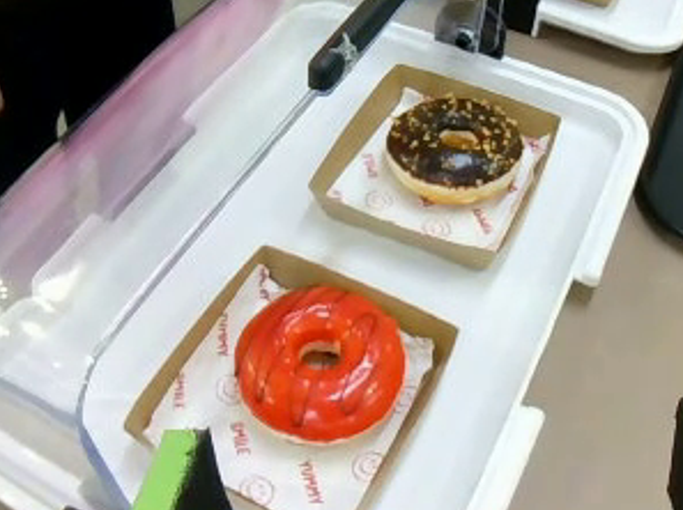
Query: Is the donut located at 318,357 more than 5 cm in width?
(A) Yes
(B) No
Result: A
